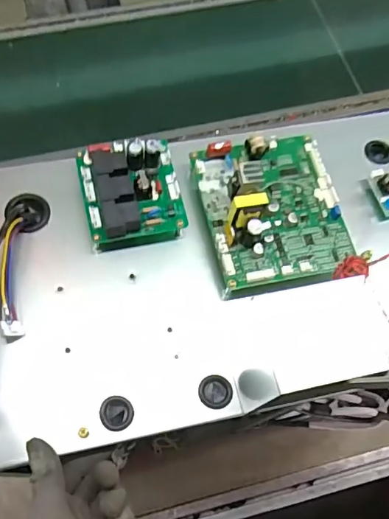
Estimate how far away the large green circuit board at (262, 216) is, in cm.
44.5
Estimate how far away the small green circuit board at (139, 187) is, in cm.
45.6
